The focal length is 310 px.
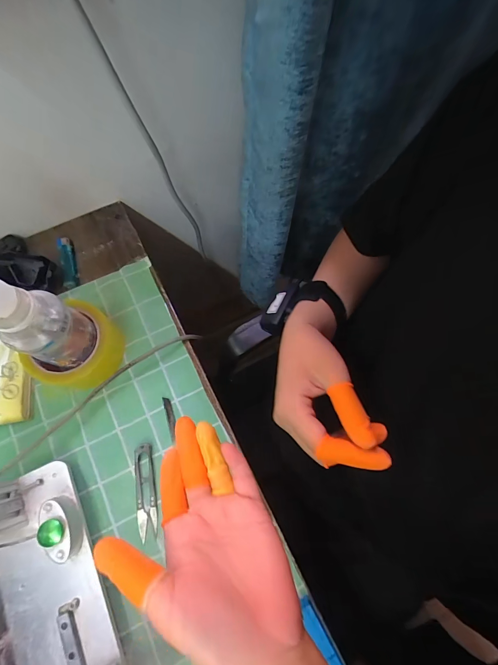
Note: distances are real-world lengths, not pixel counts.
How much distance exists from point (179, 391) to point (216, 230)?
0.349 m

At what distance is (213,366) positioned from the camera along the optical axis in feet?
1.990

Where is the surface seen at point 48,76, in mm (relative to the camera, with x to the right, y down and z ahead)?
(-196, -250, 303)

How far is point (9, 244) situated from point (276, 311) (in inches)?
15.19

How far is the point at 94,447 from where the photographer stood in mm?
369

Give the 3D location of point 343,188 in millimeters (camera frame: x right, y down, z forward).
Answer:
(158, -241, 521)

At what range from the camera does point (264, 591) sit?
17.5cm

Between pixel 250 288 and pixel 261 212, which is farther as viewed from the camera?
pixel 250 288

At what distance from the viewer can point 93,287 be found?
43.4 centimetres

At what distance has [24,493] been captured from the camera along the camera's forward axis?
0.331 meters

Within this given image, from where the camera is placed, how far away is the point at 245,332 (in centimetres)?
46.2

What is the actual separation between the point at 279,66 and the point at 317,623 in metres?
0.520

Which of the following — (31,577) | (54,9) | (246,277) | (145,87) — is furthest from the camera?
(246,277)

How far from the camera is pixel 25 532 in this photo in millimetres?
319

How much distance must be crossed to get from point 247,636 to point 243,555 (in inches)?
1.42

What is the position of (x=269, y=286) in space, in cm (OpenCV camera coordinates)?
(4.3, -9.9, 66.0)

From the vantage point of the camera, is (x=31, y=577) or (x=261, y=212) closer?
(x=31, y=577)

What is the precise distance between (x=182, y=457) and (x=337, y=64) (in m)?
0.467

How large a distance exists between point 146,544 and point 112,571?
19.0 cm

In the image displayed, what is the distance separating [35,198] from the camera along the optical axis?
0.425 m

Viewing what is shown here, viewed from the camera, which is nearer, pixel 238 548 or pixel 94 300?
pixel 238 548

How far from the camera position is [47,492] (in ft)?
1.100

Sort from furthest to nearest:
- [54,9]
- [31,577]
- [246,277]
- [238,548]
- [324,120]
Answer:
[246,277] > [324,120] > [31,577] > [54,9] > [238,548]
